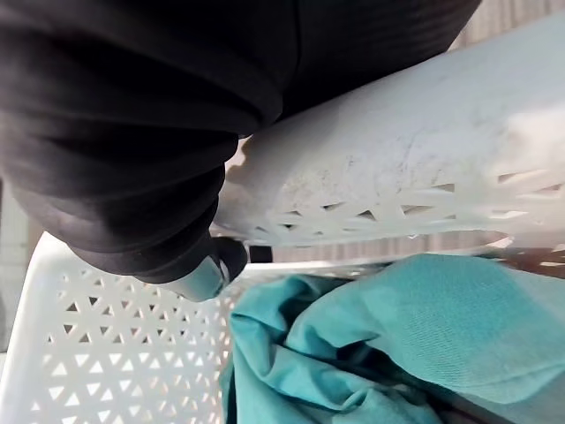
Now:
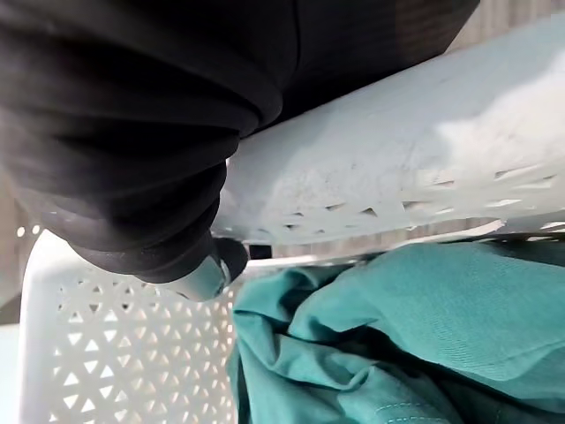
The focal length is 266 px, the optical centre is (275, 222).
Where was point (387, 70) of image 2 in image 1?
on the gripper
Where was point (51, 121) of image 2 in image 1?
on the gripper
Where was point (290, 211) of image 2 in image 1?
moved
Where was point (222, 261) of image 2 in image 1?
on the gripper
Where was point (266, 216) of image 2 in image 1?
moved
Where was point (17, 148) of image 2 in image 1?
on the gripper
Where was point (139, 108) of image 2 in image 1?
on the gripper
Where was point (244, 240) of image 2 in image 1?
on the gripper
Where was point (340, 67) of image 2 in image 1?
on the gripper
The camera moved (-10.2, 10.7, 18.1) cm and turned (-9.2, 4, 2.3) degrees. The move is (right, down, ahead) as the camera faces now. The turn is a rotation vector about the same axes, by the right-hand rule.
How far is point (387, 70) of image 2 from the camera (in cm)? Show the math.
Same point in image 1: it moves with the camera, so can't triangulate
Estimated depth ~ 6.8 cm
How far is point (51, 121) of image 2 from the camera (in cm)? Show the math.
Same point in image 1: it moves with the camera, so can't triangulate
Estimated depth ~ 3.8 cm
